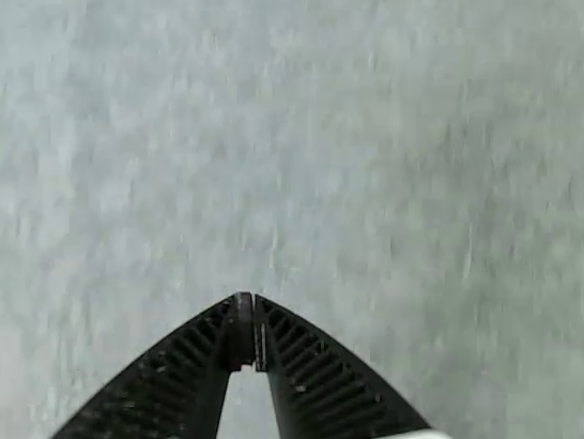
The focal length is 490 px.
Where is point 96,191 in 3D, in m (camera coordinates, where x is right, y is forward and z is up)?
(-0.126, 0.310, 0.018)

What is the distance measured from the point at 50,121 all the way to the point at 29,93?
24mm

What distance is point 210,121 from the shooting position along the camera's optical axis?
0.317 meters

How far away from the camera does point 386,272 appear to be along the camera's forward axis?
0.307 meters

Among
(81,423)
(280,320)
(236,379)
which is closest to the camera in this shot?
(81,423)

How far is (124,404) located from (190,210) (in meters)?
0.227

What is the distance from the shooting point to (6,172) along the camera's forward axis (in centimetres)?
31.0

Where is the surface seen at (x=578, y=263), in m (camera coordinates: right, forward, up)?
(0.177, 0.310, -0.028)

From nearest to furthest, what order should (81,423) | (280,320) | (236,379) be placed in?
(81,423) → (280,320) → (236,379)

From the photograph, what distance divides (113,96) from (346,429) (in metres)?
0.294

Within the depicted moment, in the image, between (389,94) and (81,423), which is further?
(389,94)

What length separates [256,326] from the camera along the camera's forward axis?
0.120 m

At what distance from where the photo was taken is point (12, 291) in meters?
0.302

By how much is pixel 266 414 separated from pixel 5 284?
18.4 centimetres

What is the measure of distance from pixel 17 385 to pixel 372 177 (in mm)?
259

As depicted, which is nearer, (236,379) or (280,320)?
(280,320)

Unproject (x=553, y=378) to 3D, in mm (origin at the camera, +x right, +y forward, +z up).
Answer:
(160, 304, -97)

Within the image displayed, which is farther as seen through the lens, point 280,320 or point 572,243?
point 572,243

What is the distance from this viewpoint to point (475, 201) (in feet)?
1.024

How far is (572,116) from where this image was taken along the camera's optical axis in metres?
0.319

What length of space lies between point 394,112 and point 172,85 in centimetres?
14.6

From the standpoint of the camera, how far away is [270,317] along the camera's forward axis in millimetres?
120

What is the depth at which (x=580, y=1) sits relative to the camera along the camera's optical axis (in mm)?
327
